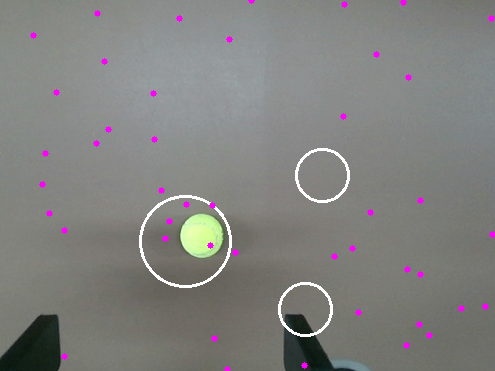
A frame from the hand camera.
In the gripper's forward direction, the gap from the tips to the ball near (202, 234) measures 39 centimeters.
